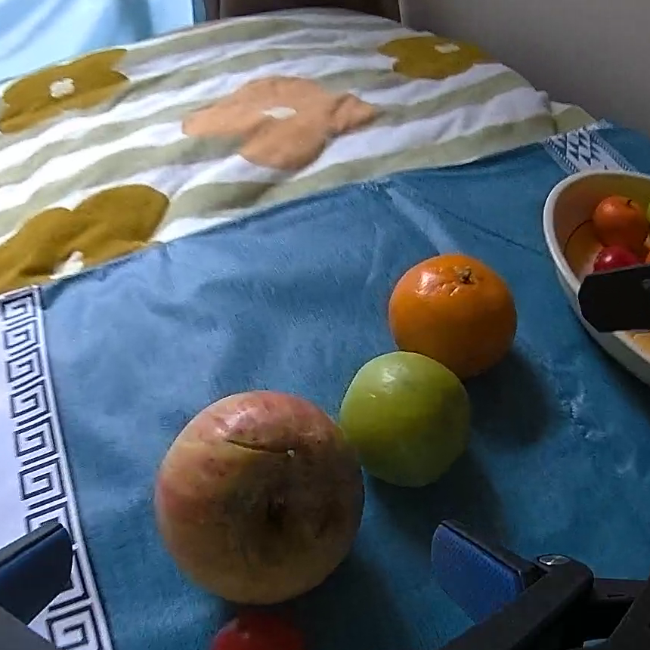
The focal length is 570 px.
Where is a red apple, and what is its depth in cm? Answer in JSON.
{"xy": [261, 493], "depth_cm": 17.0}
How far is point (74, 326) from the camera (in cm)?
30.6
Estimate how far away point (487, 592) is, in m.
0.107
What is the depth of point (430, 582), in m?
0.207
